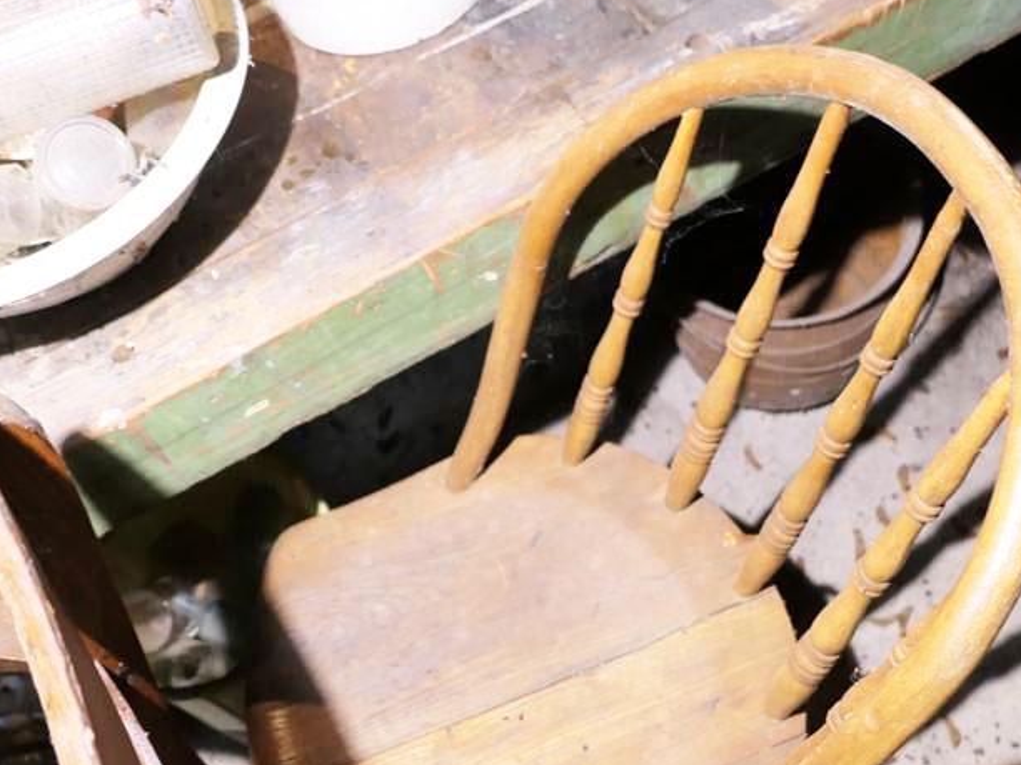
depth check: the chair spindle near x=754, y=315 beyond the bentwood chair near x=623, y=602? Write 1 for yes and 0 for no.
0
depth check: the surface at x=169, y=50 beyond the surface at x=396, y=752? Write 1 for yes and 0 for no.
0
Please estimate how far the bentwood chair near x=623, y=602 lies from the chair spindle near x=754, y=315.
0.207 m
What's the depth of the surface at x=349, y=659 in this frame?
0.918 m
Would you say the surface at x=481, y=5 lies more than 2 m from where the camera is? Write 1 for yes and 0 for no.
0
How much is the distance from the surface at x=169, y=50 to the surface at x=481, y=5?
0.202 m
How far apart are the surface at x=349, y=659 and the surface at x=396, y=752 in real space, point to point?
0.066 m
